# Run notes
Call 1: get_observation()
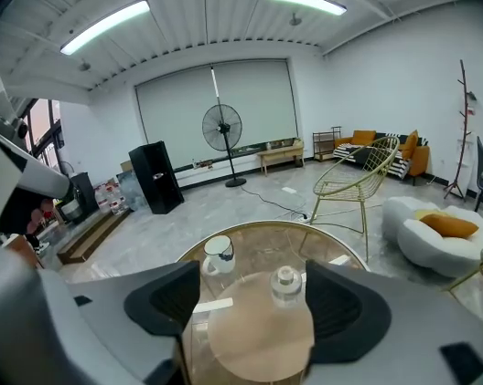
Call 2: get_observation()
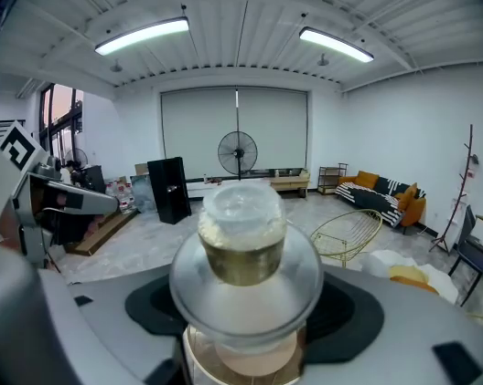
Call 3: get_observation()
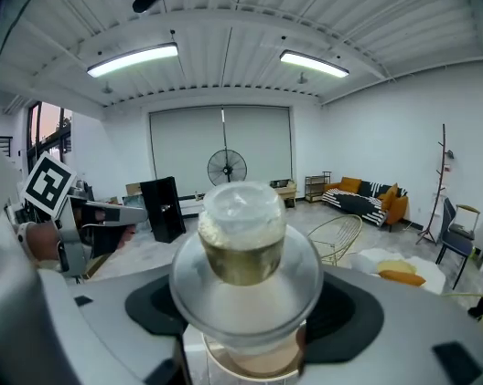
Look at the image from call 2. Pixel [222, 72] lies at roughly 238 cm from the camera.
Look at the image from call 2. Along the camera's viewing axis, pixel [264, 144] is 316 cm out.
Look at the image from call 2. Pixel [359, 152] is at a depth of 259 cm.
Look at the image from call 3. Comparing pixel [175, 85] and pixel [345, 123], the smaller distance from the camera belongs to pixel [175, 85].
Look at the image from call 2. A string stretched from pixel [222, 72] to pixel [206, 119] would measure 107 cm.
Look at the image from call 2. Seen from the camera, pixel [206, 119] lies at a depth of 287 cm.
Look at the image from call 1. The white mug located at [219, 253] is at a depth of 32 cm.
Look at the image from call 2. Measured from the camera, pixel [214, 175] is 324 cm away.
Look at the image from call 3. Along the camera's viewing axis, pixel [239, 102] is 298 cm out.
